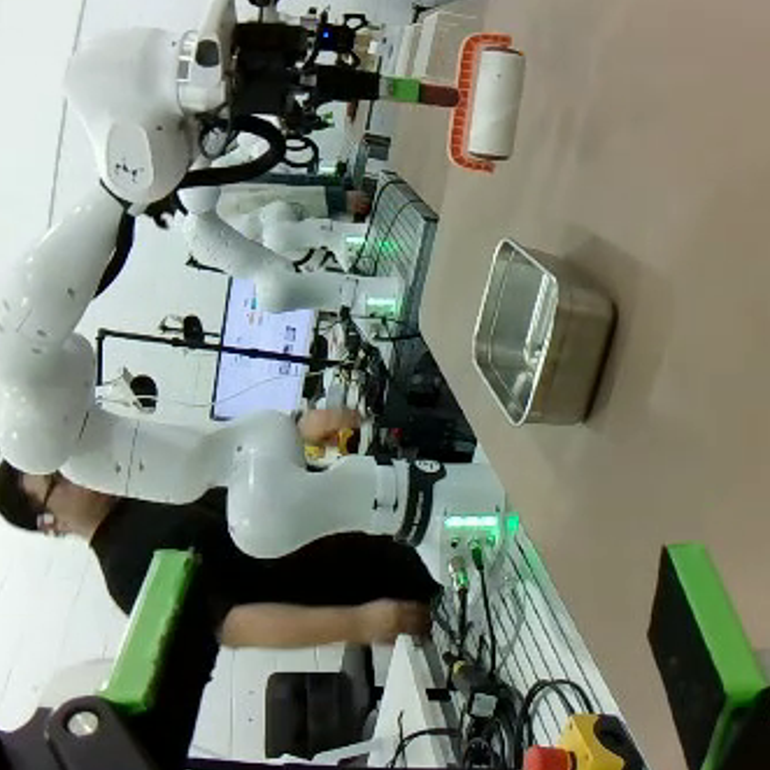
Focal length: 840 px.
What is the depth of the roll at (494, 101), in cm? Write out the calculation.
Actual size ~ 10.8 cm
Edges: (486, 156), (504, 46)
Apparent size = sqrt((504 - 486)**2 + (156 - 46)**2) = 111 px
Depth = focal length * actual size / apparent size = 840 * 10.8 / 111 = 81.7 cm
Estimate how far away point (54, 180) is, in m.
3.56
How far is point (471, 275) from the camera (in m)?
1.07
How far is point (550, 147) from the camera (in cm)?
85.2
